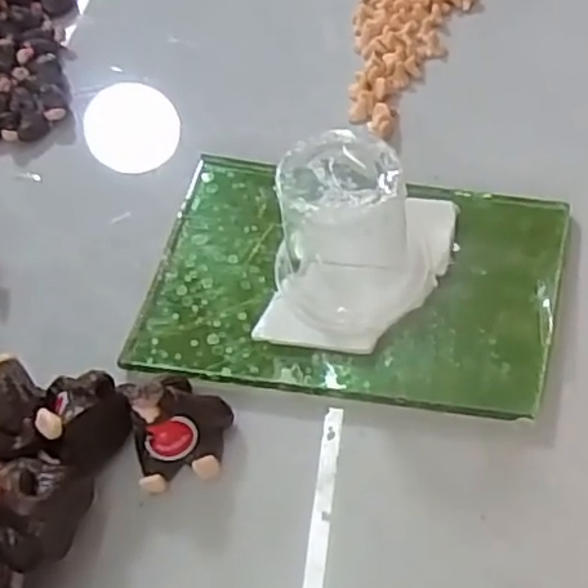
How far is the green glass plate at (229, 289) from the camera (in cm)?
19.6
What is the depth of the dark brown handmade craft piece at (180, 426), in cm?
17.0
